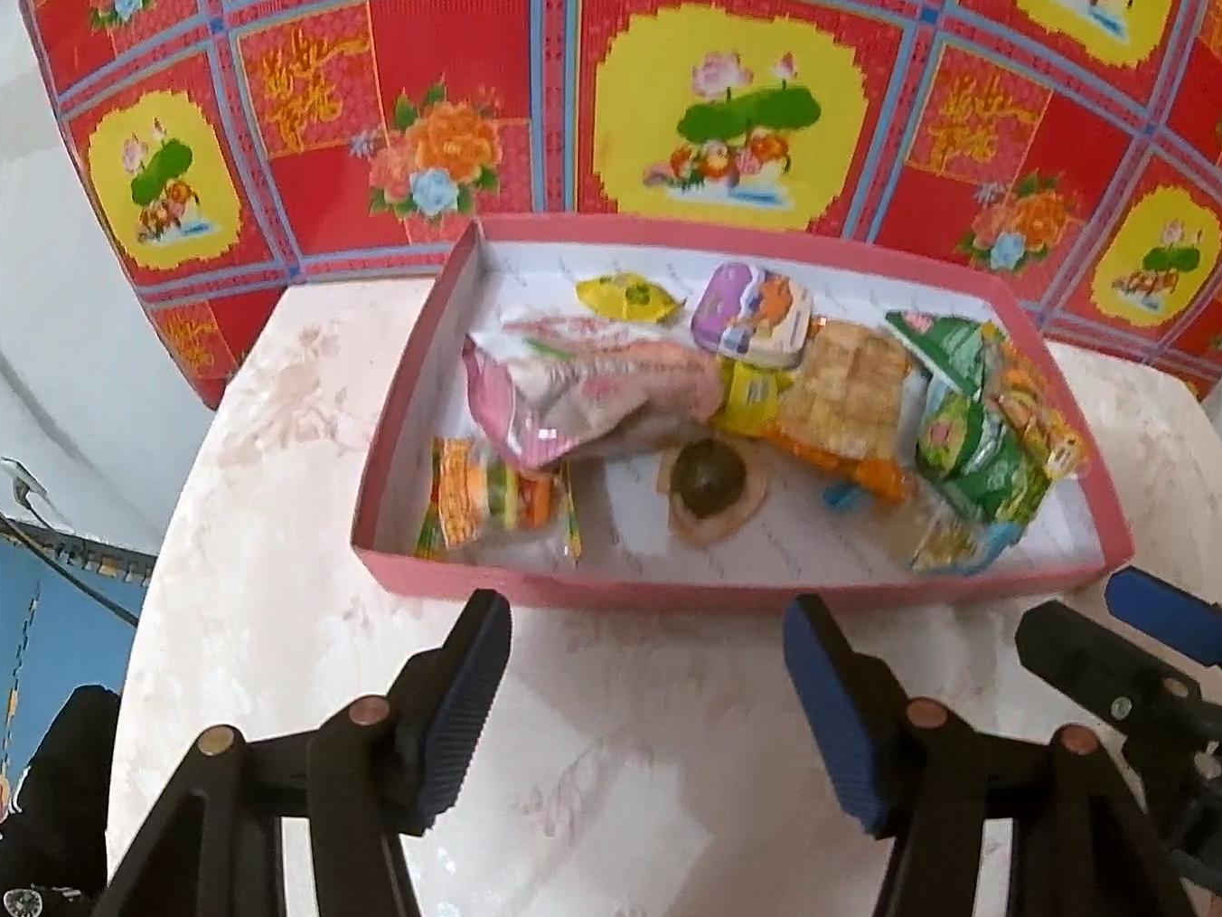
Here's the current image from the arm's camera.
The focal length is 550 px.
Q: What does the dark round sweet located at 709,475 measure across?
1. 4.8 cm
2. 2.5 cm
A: 2.
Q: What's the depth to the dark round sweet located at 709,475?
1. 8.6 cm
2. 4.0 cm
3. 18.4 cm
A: 3.
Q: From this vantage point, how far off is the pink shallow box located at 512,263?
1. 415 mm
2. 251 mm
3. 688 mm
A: 2.
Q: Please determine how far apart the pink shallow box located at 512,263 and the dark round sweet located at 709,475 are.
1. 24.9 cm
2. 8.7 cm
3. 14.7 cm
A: 3.
